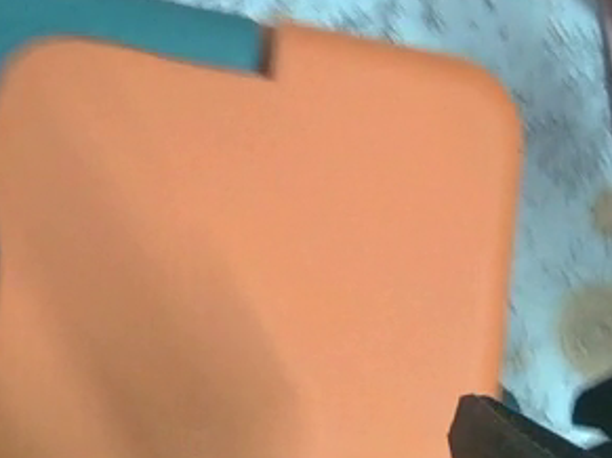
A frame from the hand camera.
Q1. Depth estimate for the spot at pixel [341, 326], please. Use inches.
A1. approximately 8.6 inches

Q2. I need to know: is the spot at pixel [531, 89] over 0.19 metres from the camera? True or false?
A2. true

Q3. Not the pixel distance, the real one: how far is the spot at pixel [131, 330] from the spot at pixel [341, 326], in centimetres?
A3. approximately 5.1 centimetres

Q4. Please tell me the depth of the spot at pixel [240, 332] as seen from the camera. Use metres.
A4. approximately 0.211 metres

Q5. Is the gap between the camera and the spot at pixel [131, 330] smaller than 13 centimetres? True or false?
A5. false

